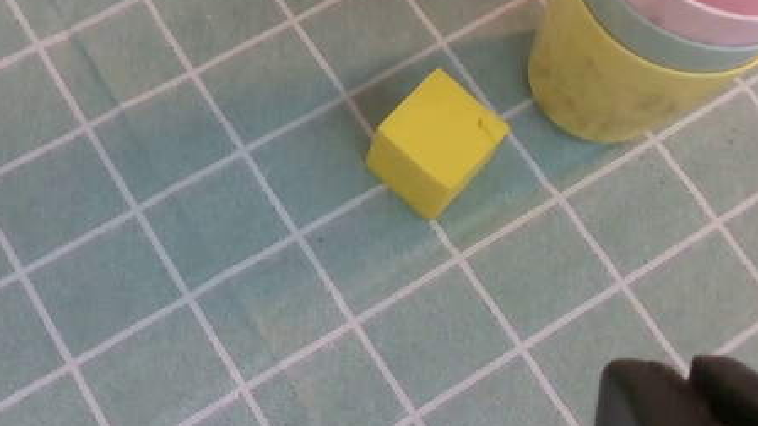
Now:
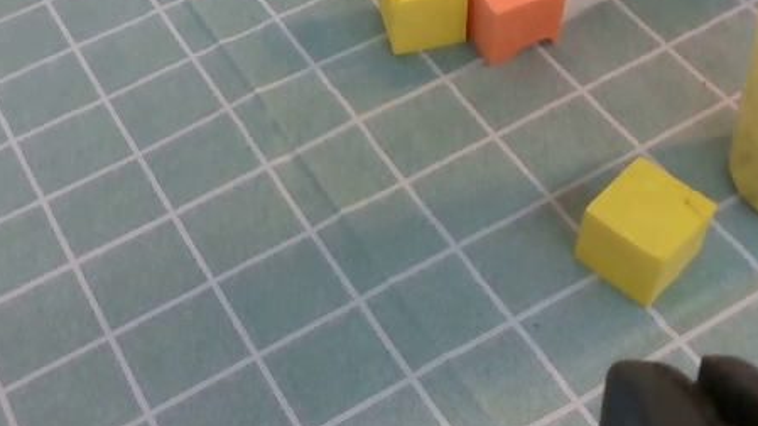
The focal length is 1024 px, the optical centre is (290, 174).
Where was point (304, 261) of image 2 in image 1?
[78, 162]
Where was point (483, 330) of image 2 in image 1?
[266, 245]
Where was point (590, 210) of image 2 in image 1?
[384, 128]
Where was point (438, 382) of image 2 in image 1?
[215, 303]
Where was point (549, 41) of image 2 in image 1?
out of view
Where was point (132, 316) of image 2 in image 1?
out of view
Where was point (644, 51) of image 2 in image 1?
out of view
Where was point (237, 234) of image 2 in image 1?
[1, 128]
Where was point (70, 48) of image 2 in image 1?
out of view
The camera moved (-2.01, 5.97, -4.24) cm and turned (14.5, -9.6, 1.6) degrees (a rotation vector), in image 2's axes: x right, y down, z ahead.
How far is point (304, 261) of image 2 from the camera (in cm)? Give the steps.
In image 1: (78, 162)
Lens distortion: small
Corrected for the turn = (78, 162) rotated by (-14.5, 9.6, -1.6) degrees = (253, 428)
Parallax in y = 428 - 261 = 167 px
Pixels from centre = 428 - 174 = 254 px
Depth = (focal length × move down - pixels from centre × move ahead) / parallax = (1024 × 5.97 - 254 × (-4.24)) / 167 = (6113.28 - (-1076.96)) / 167 = 7190.24 / 167 = 43.1 cm
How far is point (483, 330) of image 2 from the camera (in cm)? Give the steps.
In image 1: (266, 245)
Lens distortion: small
Corrected for the turn = (266, 245) rotated by (-14.5, 9.6, -1.6) degrees = (449, 517)
Parallax in y = 517 - 330 = 187 px
Pixels from centre = 517 - 174 = 343 px
Depth = (focal length × move down - pixels from centre × move ahead) / parallax = (1024 × 5.97 - 343 × (-4.24)) / 187 = (6113.28 - (-1454.32)) / 187 = 7567.6 / 187 = 40.5 cm
